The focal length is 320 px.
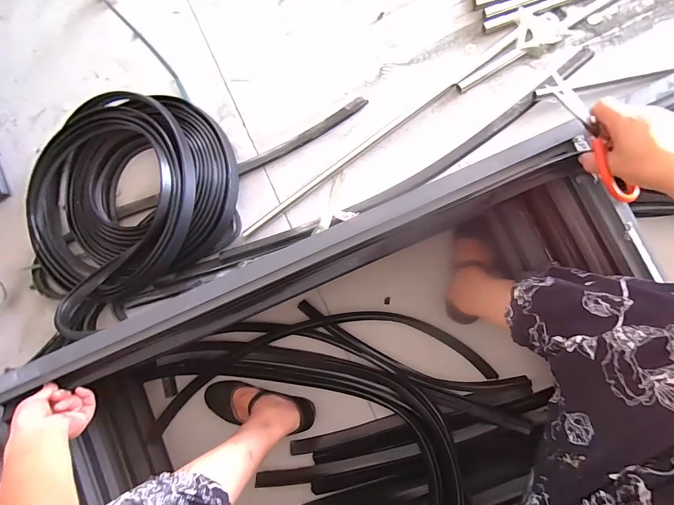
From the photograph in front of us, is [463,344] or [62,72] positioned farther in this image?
[62,72]

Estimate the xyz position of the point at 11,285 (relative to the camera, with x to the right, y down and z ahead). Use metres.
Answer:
(-0.847, 0.087, 0.840)

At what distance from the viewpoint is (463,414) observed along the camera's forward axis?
70.0 centimetres

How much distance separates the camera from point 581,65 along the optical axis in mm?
745

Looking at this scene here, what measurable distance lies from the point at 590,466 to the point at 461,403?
0.43m

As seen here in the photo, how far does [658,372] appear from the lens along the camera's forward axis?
0.886 feet

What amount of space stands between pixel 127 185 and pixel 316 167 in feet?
1.61

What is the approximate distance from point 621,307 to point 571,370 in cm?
8.7

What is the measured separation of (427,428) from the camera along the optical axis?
0.67m

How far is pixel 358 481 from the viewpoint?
73.7cm

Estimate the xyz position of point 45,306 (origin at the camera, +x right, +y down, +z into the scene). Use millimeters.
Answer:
(-765, 143, 844)

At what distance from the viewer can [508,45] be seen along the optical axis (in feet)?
2.50

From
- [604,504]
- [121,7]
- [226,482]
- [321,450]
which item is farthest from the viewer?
[121,7]

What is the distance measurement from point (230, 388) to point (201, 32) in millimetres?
881

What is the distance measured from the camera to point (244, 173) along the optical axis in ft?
2.54

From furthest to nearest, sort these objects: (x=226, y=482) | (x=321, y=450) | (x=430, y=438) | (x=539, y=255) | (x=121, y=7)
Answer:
(x=121, y=7) > (x=321, y=450) > (x=430, y=438) > (x=539, y=255) > (x=226, y=482)

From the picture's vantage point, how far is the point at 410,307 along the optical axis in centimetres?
76.7

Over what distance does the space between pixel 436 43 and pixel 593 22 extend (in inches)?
14.12

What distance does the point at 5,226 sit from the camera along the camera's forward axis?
2.445 ft

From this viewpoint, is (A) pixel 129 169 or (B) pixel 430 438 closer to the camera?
(B) pixel 430 438

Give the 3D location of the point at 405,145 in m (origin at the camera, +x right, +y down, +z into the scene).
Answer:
(0.160, -0.249, 0.768)

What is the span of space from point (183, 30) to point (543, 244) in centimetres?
96.8

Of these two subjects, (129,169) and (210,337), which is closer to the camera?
(210,337)
